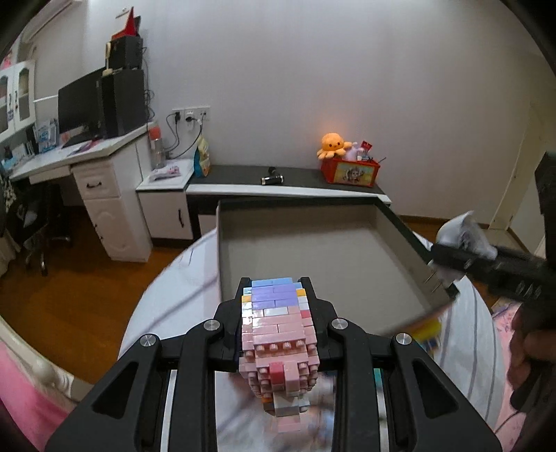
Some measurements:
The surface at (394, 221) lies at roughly 0.314 m from the camera.
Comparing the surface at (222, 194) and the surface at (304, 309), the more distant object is the surface at (222, 194).
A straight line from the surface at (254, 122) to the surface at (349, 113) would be 0.598 m long.
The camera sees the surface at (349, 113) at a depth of 1.147 m.
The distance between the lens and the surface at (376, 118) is 1.159 m.
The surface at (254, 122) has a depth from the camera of 1.174 m.
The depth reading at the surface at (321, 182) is 1.213 m.
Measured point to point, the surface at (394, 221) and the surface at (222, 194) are 0.877 m apart.
